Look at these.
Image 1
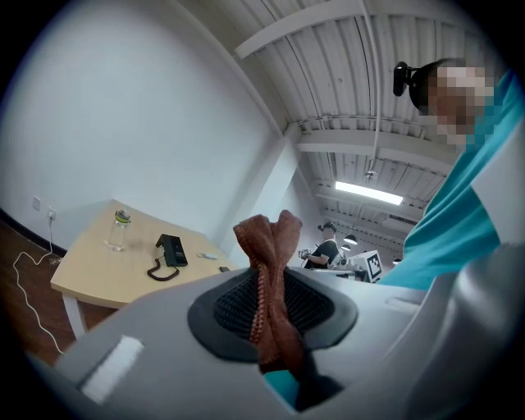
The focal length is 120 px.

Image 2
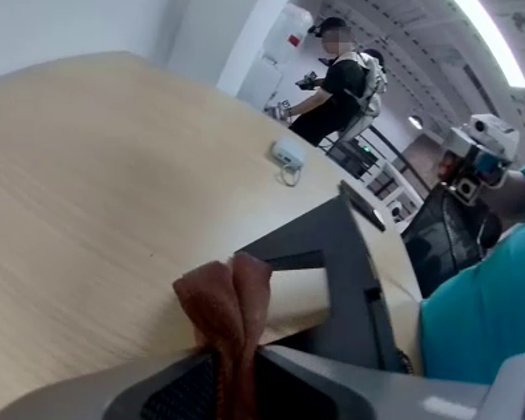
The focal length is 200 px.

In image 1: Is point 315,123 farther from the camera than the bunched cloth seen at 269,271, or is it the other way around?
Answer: Point 315,123.
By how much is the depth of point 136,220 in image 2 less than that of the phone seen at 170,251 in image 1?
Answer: 0.38 m.
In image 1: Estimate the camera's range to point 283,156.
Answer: 1.76 m.
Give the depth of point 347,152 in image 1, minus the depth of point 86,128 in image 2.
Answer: 1.33 m.
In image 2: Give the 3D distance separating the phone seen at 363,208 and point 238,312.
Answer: 0.46 m.
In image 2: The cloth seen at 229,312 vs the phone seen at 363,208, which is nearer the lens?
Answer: The cloth.
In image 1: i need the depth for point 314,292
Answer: 0.07 m.
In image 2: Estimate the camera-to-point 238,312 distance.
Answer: 0.09 m.
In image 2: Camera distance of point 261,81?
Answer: 1.45 m.
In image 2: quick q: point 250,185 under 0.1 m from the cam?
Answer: Nope.
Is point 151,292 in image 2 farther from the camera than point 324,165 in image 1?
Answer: Nope.
